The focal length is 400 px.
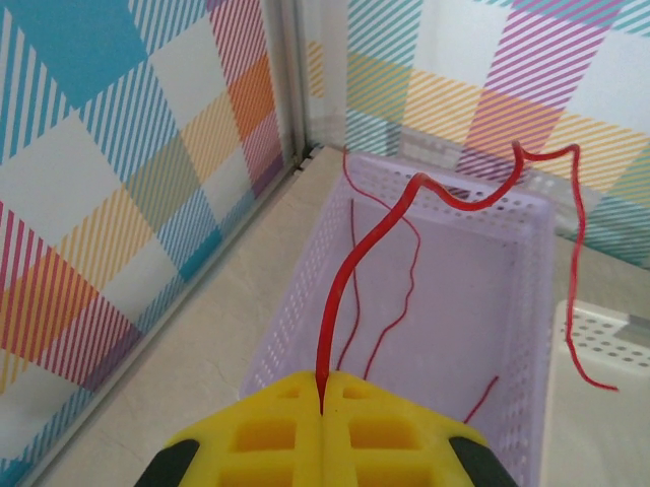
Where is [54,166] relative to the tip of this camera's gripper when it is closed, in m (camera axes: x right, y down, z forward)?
(-0.219, -0.099, 0.233)

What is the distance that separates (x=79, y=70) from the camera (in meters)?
0.313

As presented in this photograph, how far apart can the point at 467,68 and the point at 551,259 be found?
0.753ft

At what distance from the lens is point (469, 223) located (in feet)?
1.738

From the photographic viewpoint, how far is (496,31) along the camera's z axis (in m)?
0.403

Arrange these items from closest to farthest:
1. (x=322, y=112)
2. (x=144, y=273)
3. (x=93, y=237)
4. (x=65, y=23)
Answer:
(x=65, y=23) → (x=93, y=237) → (x=144, y=273) → (x=322, y=112)

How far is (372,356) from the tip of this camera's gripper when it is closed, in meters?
0.370

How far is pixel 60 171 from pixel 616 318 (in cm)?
52.1

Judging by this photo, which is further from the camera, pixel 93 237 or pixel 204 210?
pixel 204 210

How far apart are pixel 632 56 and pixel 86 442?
2.145 feet

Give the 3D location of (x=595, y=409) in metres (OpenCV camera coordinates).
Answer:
(0.285, 0.170, 0.407)

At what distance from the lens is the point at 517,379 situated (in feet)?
1.288

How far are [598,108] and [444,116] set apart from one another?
0.164m

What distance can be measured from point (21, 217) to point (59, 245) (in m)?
0.047

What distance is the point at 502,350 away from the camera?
446 millimetres

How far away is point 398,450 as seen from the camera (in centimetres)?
6.0

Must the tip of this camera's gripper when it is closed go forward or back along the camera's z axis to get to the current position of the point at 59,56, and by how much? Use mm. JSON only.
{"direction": "forward", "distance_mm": 202}

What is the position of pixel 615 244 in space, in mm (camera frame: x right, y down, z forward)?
(387, -1, 515)

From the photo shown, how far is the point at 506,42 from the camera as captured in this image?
40.6 cm

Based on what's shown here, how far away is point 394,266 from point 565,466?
268mm

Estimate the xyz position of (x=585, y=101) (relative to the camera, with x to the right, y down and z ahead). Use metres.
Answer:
(0.276, -0.148, 0.409)

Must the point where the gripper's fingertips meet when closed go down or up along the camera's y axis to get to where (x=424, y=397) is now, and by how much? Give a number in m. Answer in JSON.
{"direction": "down", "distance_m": 0.127}

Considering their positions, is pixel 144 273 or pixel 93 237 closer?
pixel 93 237

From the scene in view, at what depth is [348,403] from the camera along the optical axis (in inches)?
2.95

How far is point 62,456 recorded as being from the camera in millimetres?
414

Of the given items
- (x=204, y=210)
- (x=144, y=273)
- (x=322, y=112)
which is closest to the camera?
(x=144, y=273)

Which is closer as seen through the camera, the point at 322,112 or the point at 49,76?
the point at 49,76
